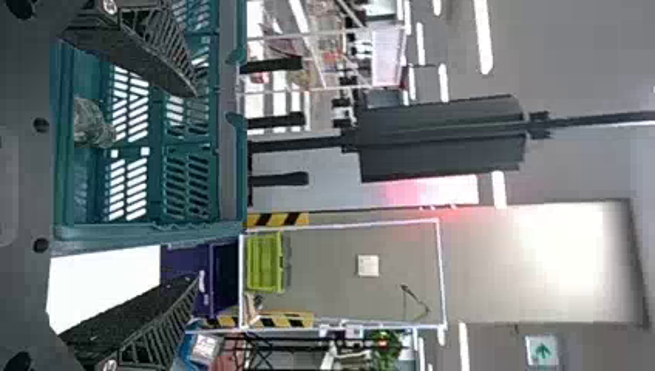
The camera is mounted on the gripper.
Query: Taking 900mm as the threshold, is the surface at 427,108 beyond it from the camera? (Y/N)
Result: Y
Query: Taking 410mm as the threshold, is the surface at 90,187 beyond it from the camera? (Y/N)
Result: Y
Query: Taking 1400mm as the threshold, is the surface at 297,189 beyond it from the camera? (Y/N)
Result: Y
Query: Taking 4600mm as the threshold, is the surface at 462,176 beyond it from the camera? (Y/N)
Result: N
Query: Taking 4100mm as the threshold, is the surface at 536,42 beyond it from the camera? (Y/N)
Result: N
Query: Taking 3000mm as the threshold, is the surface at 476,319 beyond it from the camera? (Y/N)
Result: N
